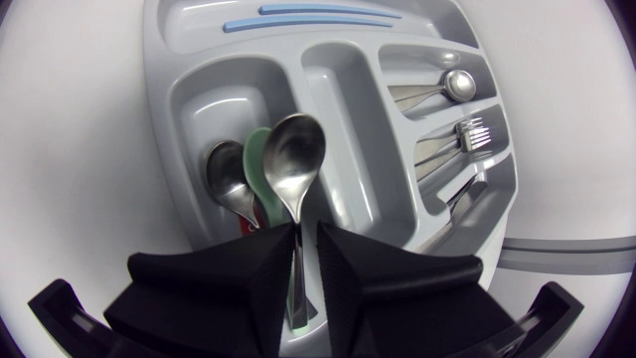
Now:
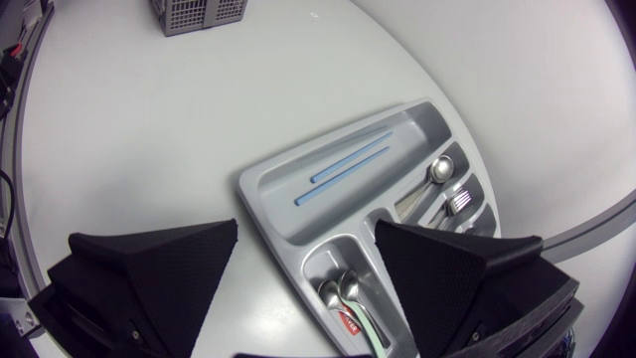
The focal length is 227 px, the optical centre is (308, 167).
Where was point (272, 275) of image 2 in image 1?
[148, 116]
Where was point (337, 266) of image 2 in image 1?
[257, 131]
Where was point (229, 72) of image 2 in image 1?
out of view
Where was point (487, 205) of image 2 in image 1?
[510, 156]
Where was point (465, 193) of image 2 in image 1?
[485, 130]
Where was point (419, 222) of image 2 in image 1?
[420, 123]
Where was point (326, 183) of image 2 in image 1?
[281, 18]
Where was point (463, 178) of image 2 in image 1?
[486, 102]
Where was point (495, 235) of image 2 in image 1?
[511, 200]
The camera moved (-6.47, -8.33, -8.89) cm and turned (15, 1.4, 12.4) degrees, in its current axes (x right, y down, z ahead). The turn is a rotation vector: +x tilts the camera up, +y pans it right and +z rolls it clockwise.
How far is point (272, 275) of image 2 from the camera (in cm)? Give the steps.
Match in image 1: (148, 116)
Lens distortion: too large to triangulate
Depth ≈ 19.6 cm
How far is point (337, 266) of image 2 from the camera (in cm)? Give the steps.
Match in image 1: (257, 131)
Lens distortion: too large to triangulate
Depth ≈ 22.1 cm
